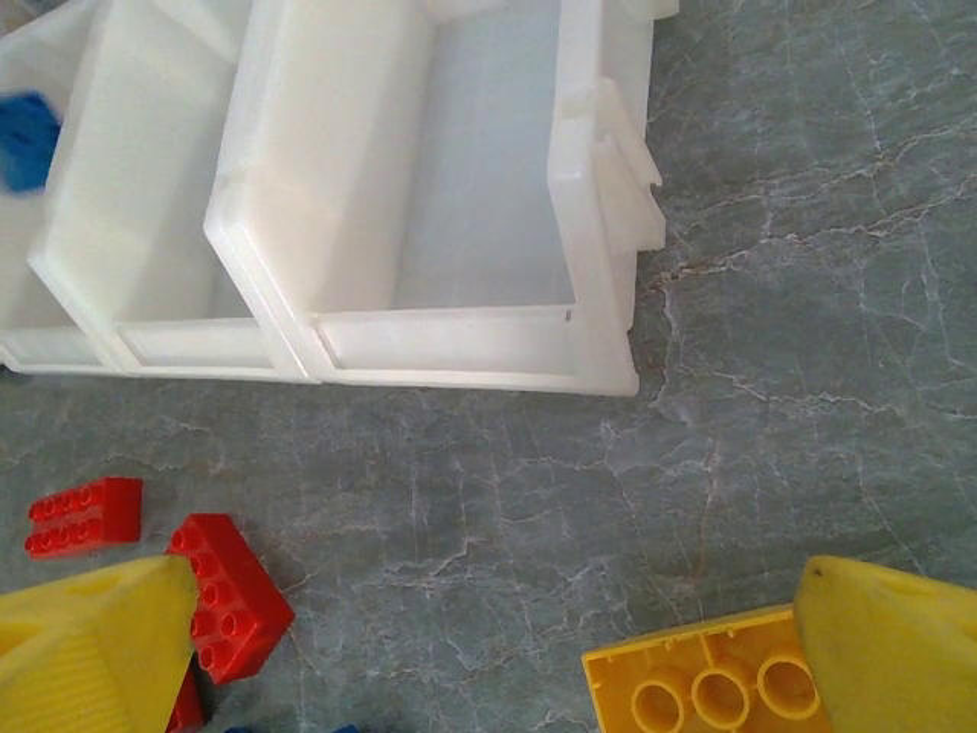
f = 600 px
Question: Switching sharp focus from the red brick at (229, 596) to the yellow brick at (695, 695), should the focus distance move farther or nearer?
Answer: nearer

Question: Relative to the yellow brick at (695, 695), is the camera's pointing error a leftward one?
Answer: yes

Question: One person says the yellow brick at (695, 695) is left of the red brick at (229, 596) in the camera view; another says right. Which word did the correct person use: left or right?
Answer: right

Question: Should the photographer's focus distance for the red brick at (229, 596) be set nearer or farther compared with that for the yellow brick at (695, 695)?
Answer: farther

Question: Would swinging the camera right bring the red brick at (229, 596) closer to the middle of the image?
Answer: no

